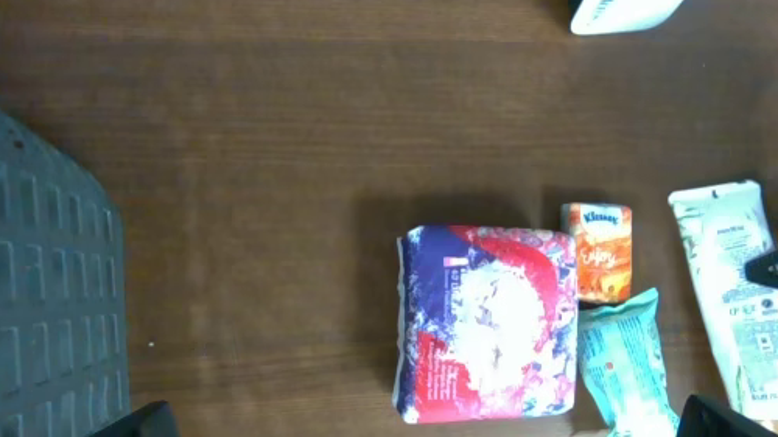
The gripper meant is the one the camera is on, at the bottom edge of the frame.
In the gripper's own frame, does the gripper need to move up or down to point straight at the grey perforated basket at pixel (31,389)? down
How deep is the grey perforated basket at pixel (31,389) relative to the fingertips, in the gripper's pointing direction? 10.9 cm
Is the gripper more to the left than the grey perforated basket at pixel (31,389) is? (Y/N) N
